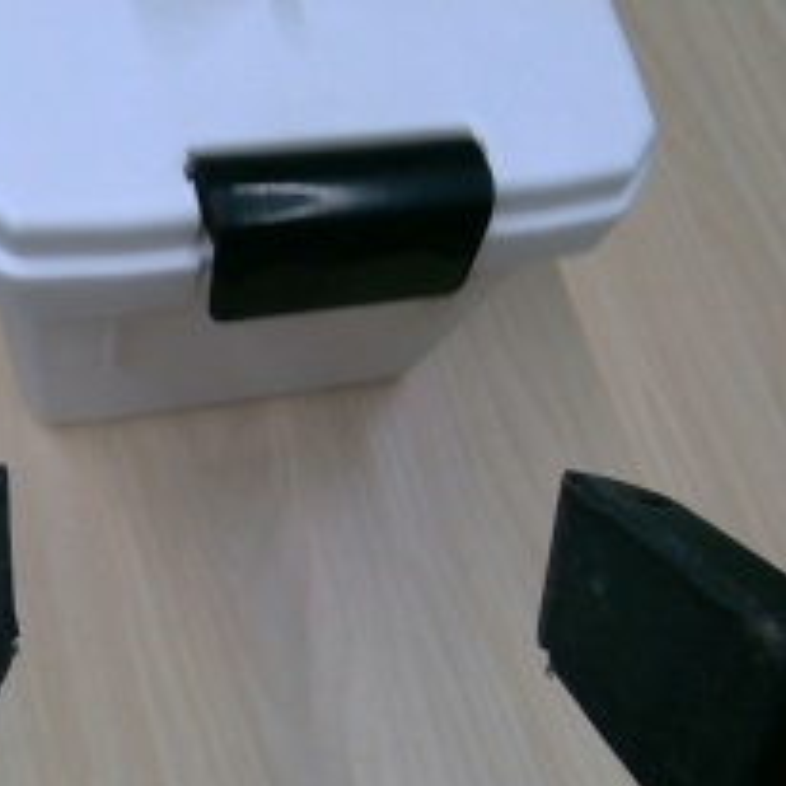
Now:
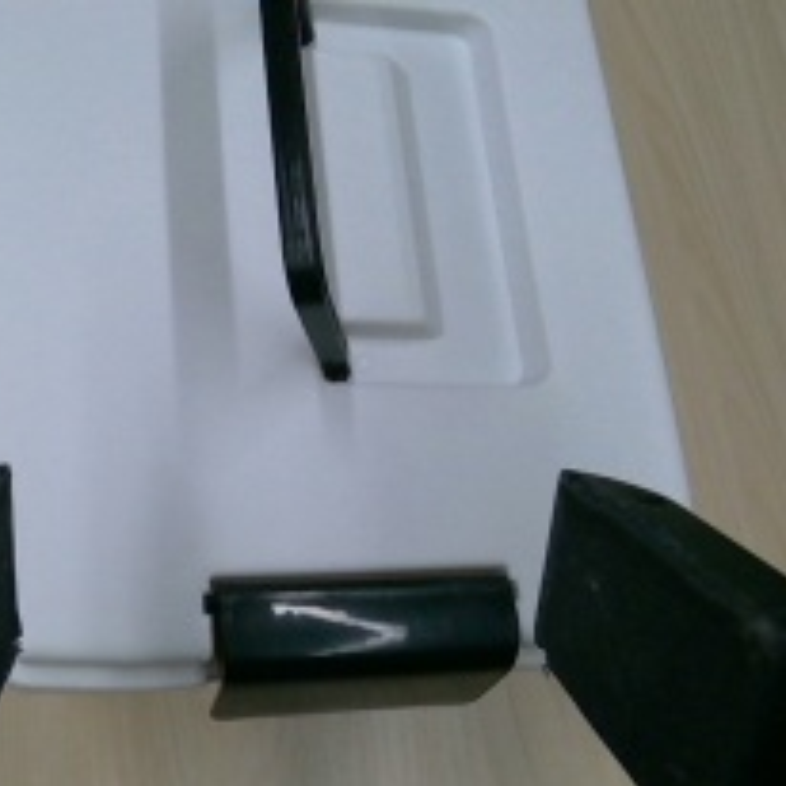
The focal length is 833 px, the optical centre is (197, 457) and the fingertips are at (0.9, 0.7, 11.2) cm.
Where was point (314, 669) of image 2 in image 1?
[301, 247]
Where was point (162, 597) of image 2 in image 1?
[146, 169]
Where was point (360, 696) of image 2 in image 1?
[349, 281]
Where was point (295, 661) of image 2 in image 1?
[282, 228]
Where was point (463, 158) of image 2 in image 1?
out of view
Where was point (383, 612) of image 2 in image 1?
[360, 172]
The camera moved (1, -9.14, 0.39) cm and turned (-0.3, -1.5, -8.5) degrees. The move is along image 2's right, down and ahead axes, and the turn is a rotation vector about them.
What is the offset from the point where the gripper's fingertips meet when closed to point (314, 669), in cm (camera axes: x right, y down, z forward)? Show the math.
Same point in image 1: (301, 247)
Lens distortion: small
Corrected for the turn = (301, 247) rotated by (0.3, 1.5, 8.5) degrees = (354, 261)
Shift in y = 261 - 669 = -408 px
Pixels from centre = 261 - 457 = -196 px
Depth = (focal length * move down - pixels from centre * move ahead) / shift = (833 * (-9.14) - (-196) * 0.39) / (-408) = (-7613.62 - (-76.44)) / (-408) = -7537.18 / (-408) = 18.5 cm
Right of the camera = (x - centre x) * depth / focal length = (314 - 197) * 18.5 / 833 = 2.6 cm
Down from the camera = (y - centre y) * depth / focal length = (669 - 457) * 18.5 / 833 = 4.7 cm
Offset = (right, down, depth) - fingertips = (2.6, 4.7, 18.5) - (0.9, 0.7, 11.2) = (1.7, 4.0, 7.3) cm
Is that point where the fingertips would close? no
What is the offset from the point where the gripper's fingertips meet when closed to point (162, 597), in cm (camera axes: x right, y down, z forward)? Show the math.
Same point in image 1: (146, 169)
Lens distortion: small
Corrected for the turn = (146, 169) rotated by (0.3, 1.5, 8.5) degrees = (211, 162)
Shift in y = 162 - 597 = -435 px
Pixels from centre = 162 - 457 = -295 px
Depth = (focal length * move down - pixels from centre * move ahead) / shift = (833 * (-9.14) - (-295) * 0.39) / (-435) = (-7613.62 - (-115.05)) / (-435) = -7498.57 / (-435) = 17.2 cm
Right of the camera = (x - centre x) * depth / focal length = (162 - 197) * 17.2 / 833 = -0.7 cm
Down from the camera = (y - centre y) * depth / focal length = (597 - 457) * 17.2 / 833 = 2.9 cm
Offset = (right, down, depth) - fingertips = (-0.7, 2.9, 17.2) - (0.9, 0.7, 11.2) = (-1.6, 2.2, 6.0) cm
Is that point where the fingertips would close? no
